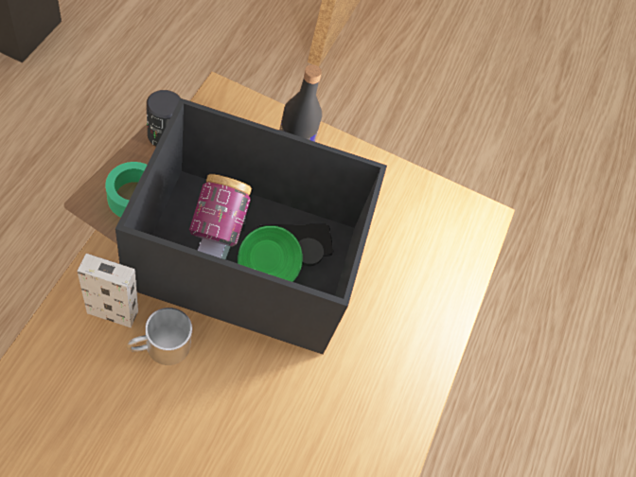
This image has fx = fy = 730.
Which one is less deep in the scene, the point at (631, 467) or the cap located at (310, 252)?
the cap located at (310, 252)
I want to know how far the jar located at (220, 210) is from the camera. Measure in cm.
126 cm
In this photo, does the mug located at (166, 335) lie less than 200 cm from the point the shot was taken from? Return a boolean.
true
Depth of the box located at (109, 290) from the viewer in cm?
121 cm
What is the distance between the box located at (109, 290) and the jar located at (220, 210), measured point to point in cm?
23 cm
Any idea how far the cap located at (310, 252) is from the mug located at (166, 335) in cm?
33 cm
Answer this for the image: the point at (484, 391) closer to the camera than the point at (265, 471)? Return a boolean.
false
